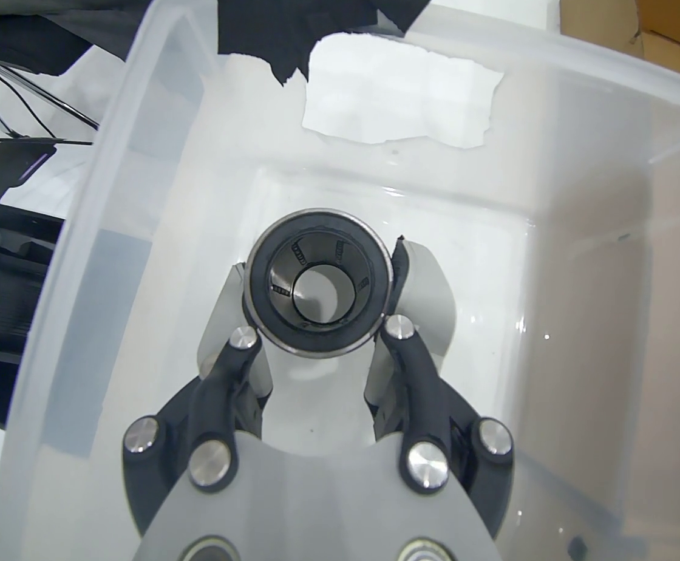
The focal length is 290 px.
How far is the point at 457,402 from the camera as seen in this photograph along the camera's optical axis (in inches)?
3.22

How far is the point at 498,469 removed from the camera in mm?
66

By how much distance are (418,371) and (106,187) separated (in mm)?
97

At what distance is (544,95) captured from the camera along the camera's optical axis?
0.09m

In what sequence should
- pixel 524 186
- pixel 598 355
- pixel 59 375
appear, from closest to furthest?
1. pixel 59 375
2. pixel 598 355
3. pixel 524 186

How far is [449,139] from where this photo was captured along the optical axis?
125 mm

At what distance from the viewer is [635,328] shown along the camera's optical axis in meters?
0.10

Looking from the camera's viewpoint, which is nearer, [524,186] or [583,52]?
[583,52]

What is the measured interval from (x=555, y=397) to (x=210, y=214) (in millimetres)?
206

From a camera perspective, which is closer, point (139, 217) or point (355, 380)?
point (139, 217)

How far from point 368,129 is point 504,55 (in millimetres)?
60

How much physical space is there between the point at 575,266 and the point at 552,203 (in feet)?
0.12

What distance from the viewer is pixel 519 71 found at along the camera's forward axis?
3.36 inches

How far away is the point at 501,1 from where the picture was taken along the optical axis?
19.2cm

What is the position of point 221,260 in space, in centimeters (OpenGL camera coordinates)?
(-7.0, 1.2, -16.7)

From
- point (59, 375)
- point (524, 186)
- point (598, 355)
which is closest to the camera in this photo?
point (59, 375)

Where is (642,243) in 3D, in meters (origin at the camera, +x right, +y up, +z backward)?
(0.118, 0.014, -0.107)

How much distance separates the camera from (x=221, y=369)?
0.08m

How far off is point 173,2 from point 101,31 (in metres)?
0.45

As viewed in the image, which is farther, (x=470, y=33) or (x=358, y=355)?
(x=358, y=355)

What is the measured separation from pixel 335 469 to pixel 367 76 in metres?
0.12

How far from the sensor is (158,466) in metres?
0.06

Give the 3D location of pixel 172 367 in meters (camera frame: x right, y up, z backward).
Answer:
(-0.094, -0.048, -0.160)
